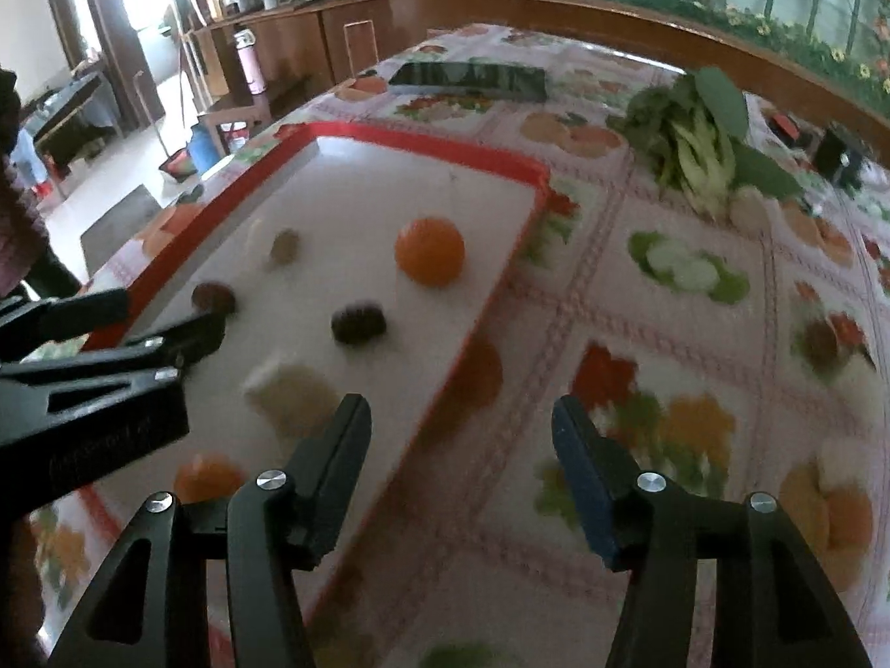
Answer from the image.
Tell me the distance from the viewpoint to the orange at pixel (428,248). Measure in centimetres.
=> 19.6 centimetres.
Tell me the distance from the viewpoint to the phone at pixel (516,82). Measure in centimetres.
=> 36.3 centimetres.
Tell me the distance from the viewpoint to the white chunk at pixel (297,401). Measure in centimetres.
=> 14.4 centimetres.
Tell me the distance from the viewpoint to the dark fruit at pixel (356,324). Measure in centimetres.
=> 18.3 centimetres.
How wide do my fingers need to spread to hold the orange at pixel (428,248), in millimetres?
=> 35 millimetres.
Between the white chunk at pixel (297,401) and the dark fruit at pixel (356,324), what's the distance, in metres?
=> 0.050 metres.
